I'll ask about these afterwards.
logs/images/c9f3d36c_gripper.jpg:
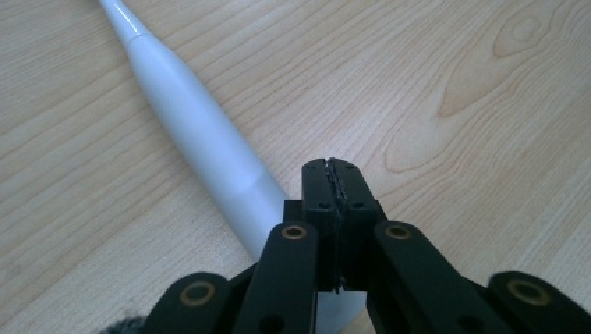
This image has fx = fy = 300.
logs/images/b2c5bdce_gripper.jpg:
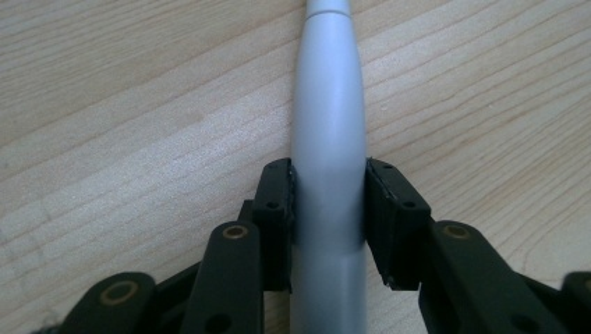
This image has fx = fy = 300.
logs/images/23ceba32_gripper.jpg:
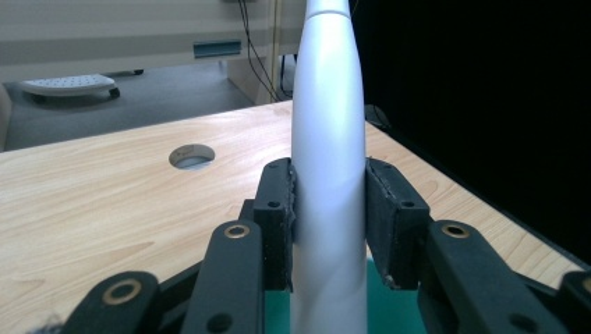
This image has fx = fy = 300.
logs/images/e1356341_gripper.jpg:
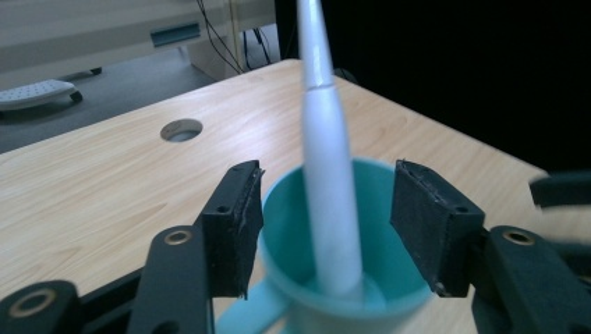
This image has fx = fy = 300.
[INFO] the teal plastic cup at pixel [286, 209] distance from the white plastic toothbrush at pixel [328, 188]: 3.0 centimetres
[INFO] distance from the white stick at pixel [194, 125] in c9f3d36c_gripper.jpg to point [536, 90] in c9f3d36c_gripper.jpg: 17.8 centimetres
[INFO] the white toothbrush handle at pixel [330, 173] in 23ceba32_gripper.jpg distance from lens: 9.3 centimetres
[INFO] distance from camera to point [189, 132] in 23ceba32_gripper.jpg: 36.9 centimetres
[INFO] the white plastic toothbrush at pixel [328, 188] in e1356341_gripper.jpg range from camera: 14.9 centimetres
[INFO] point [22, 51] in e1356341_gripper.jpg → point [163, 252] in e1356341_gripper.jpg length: 128.3 centimetres
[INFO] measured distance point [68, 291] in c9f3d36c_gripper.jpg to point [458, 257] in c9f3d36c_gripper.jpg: 15.8 centimetres
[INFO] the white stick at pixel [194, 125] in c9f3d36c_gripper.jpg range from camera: 12.1 centimetres
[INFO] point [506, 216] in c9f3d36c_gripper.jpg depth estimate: 13.6 centimetres
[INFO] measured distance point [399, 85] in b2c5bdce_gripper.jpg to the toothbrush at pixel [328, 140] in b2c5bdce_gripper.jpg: 5.1 centimetres
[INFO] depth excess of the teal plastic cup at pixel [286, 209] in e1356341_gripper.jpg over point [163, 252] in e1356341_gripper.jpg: 10.3 centimetres
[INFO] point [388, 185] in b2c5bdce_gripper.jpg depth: 7.9 centimetres
